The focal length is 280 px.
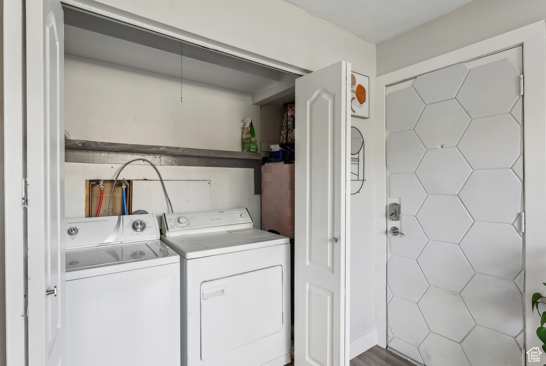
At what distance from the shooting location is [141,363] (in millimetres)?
1382

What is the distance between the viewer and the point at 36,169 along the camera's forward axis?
72 cm

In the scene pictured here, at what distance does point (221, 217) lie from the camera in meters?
2.19

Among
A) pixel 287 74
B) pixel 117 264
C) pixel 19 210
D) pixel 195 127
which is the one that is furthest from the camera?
pixel 195 127

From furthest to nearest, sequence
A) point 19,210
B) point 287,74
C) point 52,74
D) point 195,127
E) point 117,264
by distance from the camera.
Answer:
point 195,127 > point 287,74 > point 117,264 > point 52,74 > point 19,210

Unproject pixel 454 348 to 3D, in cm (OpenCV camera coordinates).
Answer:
(114, 104, 176)

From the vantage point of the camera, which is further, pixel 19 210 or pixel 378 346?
pixel 378 346

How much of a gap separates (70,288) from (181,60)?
1.50 metres

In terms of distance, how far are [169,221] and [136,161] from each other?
506 mm

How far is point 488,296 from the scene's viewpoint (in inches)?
63.6

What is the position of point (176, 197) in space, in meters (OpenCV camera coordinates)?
(-0.76, 0.12, 2.21)

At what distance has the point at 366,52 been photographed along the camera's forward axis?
216 cm

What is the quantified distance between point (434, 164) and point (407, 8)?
0.99m

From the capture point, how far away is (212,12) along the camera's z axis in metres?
1.42

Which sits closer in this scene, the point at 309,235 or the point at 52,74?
the point at 52,74

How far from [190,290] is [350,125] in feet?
4.14

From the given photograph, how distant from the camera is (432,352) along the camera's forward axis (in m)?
1.87

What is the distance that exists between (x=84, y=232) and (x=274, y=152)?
1436 millimetres

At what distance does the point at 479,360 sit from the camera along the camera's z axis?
5.40 feet

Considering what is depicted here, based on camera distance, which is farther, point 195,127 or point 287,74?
point 195,127

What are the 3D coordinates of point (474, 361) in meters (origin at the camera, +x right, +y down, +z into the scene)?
(1.20, 1.06, 1.67)

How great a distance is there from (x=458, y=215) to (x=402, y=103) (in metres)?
0.86

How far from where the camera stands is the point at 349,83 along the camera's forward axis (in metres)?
1.58
